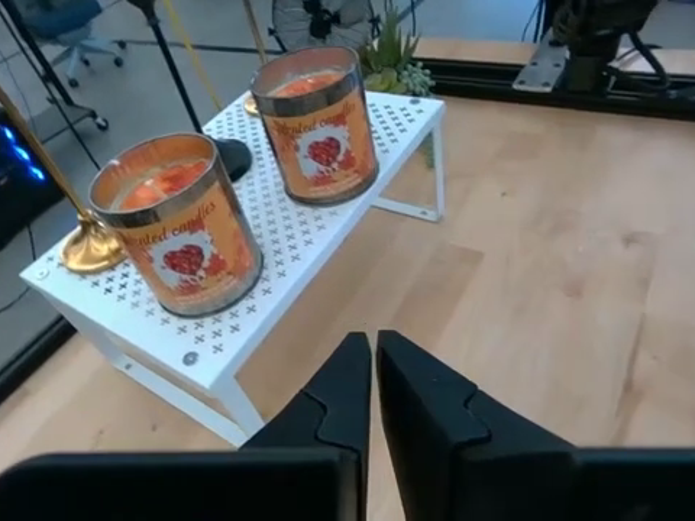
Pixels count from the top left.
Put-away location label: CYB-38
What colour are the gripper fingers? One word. Black
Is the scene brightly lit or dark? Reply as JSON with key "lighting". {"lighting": "bright"}
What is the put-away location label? CYB-38
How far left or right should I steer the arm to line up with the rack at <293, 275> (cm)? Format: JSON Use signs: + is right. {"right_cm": -3}
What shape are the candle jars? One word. Cylindrical
